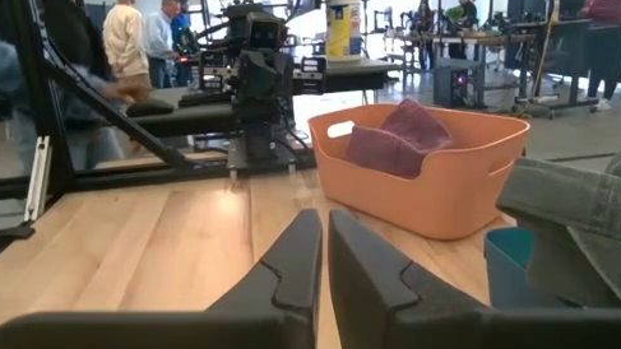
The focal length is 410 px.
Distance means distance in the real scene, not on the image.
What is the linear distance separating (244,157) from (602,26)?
15.282 feet

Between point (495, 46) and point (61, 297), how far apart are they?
4.897 metres

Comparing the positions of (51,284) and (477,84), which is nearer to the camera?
(51,284)

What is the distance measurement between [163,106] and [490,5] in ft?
15.587

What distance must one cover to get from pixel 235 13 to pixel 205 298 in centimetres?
42.7

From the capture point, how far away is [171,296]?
0.422 metres

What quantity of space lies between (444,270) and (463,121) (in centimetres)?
26.3

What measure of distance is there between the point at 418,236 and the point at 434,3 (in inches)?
197.85

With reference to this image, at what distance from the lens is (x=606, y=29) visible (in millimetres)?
4154

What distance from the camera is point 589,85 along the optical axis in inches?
171.22

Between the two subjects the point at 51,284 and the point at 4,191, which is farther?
the point at 4,191

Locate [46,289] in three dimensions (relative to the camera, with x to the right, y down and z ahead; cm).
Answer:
(-29.0, 12.7, 43.9)

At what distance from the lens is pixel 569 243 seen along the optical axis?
0.275 metres

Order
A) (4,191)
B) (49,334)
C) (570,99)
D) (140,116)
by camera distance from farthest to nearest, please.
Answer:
(570,99), (140,116), (4,191), (49,334)

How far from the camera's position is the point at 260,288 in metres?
0.065

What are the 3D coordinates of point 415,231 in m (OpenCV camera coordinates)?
(0.128, 0.069, 0.522)

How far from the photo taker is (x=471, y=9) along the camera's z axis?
4.779 meters

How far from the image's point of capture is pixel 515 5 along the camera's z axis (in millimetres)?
4616

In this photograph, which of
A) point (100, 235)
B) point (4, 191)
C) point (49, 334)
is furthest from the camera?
point (4, 191)

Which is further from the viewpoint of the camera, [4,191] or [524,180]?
[4,191]

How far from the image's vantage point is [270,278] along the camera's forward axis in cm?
6.8

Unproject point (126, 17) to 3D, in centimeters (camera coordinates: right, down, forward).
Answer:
(-152.7, -130.9, 328.3)

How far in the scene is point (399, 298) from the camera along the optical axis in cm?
6.4
